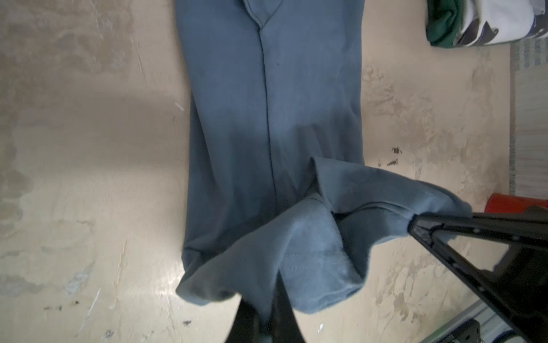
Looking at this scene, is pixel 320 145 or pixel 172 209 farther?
pixel 320 145

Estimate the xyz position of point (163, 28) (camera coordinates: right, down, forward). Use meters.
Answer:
(-0.091, -0.115, 0.171)

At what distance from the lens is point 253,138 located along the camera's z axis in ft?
0.636

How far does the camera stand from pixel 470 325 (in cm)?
36.8

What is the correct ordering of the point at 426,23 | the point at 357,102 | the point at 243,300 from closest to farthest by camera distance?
the point at 243,300
the point at 357,102
the point at 426,23

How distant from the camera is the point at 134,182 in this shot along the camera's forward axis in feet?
0.551

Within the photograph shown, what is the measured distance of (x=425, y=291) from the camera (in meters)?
0.324

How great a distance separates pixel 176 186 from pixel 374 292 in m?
0.305

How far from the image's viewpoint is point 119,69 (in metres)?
0.161

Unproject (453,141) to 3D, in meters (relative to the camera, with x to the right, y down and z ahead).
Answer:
(0.332, -0.042, 0.334)

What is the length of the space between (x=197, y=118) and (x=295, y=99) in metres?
0.103

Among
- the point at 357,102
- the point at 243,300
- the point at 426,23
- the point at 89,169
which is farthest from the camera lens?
the point at 426,23

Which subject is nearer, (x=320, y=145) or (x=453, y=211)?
(x=453, y=211)

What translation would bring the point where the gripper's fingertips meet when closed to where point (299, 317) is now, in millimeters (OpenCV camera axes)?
(43, 121, 140)

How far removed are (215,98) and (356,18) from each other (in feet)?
0.651

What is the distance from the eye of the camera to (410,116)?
0.291 meters

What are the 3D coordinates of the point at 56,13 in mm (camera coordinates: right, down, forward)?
(-160, -110, 146)

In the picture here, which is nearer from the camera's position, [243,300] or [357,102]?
[243,300]

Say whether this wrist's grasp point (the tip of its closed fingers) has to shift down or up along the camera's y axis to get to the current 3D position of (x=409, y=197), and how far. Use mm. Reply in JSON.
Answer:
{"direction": "up", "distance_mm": 30}

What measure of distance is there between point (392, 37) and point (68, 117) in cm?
38.3

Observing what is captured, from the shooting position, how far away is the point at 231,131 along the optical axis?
0.616 feet

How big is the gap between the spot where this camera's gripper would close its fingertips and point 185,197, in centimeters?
11.8

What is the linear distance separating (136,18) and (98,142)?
0.104 metres

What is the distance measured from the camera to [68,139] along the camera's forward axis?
0.151m

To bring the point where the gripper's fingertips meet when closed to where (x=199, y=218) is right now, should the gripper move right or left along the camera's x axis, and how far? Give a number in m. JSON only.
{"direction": "left", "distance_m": 0.062}

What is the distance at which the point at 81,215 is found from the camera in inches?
6.13
